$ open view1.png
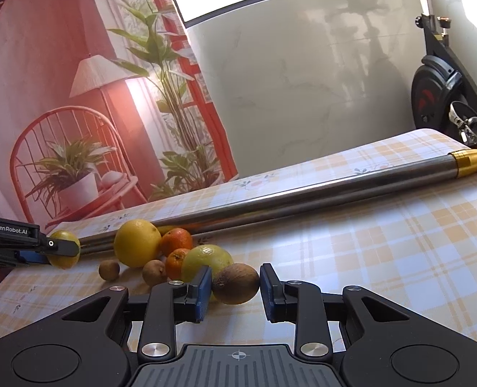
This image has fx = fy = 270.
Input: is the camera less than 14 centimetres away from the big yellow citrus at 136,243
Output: No
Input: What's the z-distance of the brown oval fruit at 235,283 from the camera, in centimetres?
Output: 12.8 centimetres
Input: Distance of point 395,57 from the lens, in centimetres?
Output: 108.2 centimetres
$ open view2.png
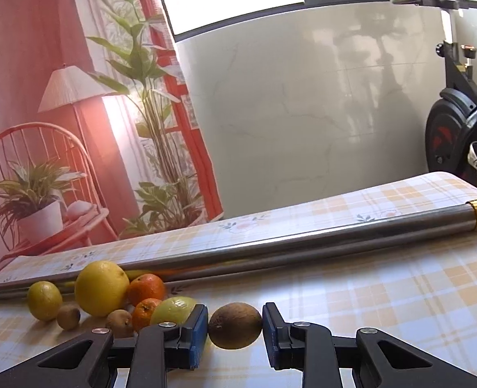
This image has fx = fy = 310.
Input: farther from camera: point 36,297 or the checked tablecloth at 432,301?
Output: Point 36,297
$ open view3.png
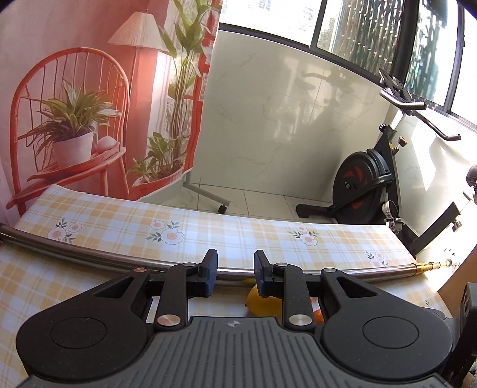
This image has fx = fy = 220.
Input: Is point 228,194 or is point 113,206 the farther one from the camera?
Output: Point 228,194
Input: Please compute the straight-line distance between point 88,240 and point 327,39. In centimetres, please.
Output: 166.5 centimetres
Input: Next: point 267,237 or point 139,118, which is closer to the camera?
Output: Point 267,237
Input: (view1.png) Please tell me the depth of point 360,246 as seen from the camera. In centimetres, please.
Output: 21.5 centimetres
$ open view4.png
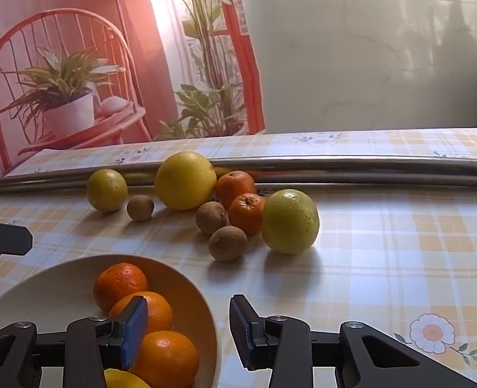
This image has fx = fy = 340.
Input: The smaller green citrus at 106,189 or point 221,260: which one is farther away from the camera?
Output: The smaller green citrus at 106,189
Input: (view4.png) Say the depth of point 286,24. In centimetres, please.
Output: 124.6 centimetres
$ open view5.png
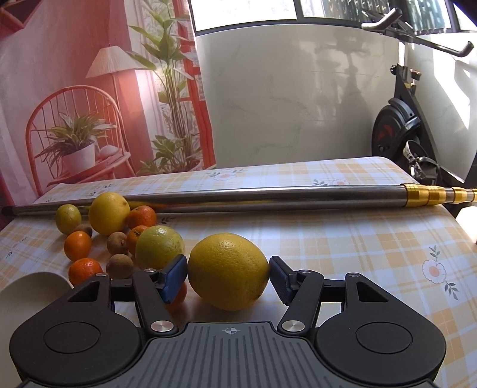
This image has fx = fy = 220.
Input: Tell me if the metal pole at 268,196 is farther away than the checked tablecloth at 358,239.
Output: Yes
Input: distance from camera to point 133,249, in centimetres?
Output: 21.7 centimetres
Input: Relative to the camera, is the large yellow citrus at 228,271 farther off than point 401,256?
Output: No
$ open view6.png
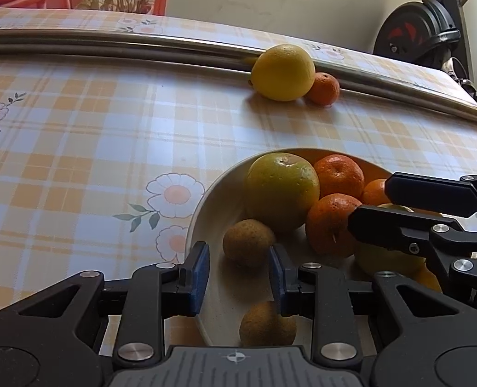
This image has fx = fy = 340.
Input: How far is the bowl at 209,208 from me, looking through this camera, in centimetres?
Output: 19.0 centimetres
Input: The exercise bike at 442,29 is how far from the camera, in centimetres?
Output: 98.4 centimetres
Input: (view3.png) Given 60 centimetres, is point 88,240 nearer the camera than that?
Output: Yes
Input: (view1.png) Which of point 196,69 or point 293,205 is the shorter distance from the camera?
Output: Point 293,205
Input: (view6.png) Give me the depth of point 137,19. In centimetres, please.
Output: 41.1 centimetres
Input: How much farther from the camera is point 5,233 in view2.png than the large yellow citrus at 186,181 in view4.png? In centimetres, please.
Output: 33.4 centimetres
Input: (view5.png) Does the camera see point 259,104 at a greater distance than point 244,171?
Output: Yes
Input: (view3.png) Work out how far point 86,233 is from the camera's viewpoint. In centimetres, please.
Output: 31.9 centimetres
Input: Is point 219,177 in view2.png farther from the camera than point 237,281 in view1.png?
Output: Yes
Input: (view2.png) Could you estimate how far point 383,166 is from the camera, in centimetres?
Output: 132.3 centimetres
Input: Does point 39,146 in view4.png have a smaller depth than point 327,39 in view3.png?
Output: Yes
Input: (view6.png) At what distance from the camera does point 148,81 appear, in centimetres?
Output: 30.8 centimetres
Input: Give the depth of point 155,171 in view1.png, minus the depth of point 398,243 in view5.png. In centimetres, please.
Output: 82.8 centimetres
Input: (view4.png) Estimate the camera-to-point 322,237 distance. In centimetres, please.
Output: 27.4 centimetres
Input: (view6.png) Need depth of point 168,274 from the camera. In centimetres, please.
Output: 10.9 centimetres
